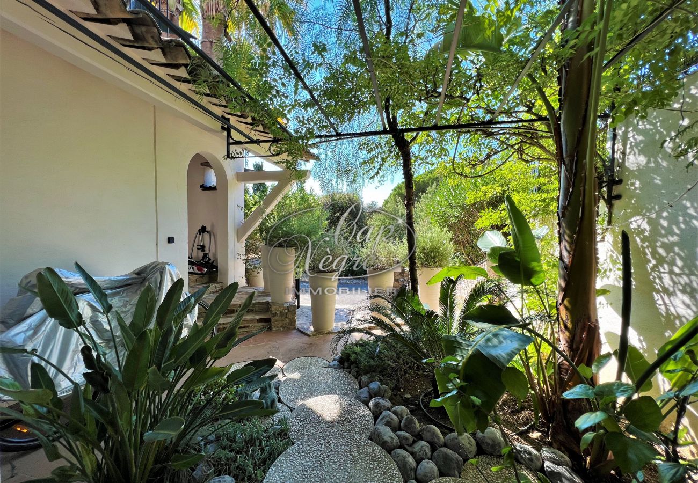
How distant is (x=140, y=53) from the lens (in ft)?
7.35

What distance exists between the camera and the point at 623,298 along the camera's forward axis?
43.1 inches

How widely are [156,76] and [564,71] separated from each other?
2653mm

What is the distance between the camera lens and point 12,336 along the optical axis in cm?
159

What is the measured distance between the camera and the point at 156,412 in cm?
117

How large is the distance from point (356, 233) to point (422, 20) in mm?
3166

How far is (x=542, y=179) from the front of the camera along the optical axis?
2.64m

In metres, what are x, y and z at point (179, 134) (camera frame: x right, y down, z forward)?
(-2.15, -1.35, 3.54)

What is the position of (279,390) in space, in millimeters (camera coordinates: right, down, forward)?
(-595, 1274, 2395)

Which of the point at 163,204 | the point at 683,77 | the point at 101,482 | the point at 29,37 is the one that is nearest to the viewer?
the point at 101,482

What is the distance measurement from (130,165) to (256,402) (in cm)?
298

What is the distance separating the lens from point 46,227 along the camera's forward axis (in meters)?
2.28

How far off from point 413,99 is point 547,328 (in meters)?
2.09

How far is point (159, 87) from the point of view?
269 cm

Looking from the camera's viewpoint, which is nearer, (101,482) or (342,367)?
(101,482)

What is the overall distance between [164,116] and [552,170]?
14.0 feet

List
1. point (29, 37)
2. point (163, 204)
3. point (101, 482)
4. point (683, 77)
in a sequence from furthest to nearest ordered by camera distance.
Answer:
point (163, 204) → point (29, 37) → point (683, 77) → point (101, 482)

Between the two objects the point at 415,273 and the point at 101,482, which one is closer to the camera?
the point at 101,482

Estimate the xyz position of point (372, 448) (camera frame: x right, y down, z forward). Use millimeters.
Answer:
(140, 1240, 1677)

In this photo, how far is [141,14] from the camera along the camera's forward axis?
174 centimetres

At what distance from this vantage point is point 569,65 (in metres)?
1.42

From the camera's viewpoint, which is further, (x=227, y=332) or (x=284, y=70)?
(x=284, y=70)

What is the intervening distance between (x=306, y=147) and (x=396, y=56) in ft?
3.73
